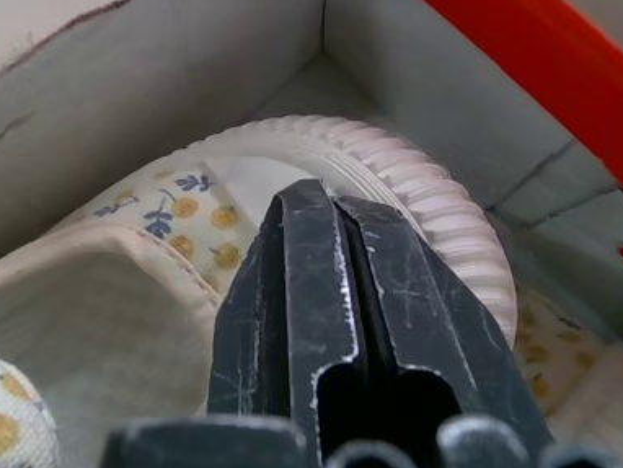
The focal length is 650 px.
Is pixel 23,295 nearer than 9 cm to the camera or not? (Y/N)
N
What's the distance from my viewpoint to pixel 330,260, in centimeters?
Roughly 7.1 cm from the viewpoint.
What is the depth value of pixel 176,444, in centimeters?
The camera is 4.8 cm from pixel 176,444.
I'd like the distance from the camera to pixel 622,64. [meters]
Around 0.100 m.
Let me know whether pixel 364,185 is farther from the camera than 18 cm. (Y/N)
N
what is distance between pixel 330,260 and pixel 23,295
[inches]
3.0 in
